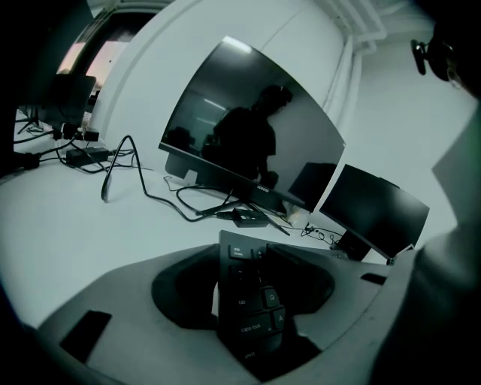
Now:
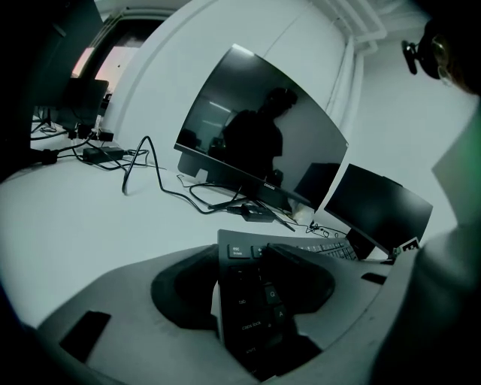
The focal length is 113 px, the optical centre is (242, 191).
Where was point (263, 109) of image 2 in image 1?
[256, 106]
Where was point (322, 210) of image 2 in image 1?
[318, 212]
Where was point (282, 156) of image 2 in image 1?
[275, 155]
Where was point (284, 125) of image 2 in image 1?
[278, 124]
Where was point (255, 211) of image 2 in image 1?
[248, 216]
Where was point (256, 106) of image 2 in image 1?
[250, 103]
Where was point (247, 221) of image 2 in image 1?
[239, 227]
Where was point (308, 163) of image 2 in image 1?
[303, 163]
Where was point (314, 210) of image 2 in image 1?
[309, 212]
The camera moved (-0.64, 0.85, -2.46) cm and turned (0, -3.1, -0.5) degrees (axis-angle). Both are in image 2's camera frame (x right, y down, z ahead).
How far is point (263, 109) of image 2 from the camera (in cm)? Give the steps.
Match in image 1: (256, 106)
Lens distortion: too large to triangulate
Depth ≈ 28.0 cm
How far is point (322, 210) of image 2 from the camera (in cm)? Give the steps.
Match in image 1: (318, 212)
Lens distortion: too large to triangulate
Depth ≈ 74.5 cm
